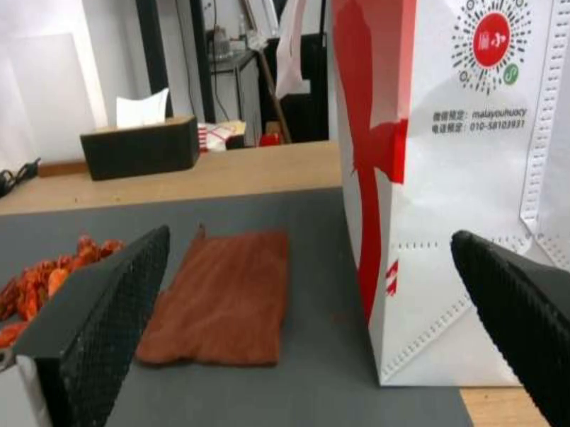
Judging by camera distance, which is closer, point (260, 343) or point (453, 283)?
point (453, 283)

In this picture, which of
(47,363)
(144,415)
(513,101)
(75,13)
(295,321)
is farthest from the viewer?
(75,13)

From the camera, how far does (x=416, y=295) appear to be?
24.5 centimetres

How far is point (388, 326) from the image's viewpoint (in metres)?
0.252

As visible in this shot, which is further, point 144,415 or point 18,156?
point 18,156

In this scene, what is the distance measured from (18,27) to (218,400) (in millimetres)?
848

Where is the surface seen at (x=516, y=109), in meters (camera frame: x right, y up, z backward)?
(0.141, 0.047, -0.213)

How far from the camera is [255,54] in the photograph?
2.592 metres

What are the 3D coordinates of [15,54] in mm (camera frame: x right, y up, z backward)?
(-614, 274, -780)

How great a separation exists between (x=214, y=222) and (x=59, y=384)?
48.1 centimetres

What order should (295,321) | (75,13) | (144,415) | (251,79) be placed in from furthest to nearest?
1. (251,79)
2. (75,13)
3. (295,321)
4. (144,415)

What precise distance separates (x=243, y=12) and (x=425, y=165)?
2668mm

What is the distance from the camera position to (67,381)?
7.0 centimetres

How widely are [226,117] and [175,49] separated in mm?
752

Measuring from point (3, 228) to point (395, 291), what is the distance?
675 mm

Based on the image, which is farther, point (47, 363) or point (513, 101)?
point (513, 101)

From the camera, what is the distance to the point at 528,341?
9.0cm

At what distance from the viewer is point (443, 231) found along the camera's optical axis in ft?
0.762

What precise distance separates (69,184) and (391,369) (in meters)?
0.768

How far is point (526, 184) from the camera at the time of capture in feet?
0.739

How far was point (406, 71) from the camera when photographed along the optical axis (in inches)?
8.03

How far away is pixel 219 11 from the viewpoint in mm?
2531

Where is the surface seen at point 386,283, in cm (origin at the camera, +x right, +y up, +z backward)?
(7.1, -3.7, -24.2)
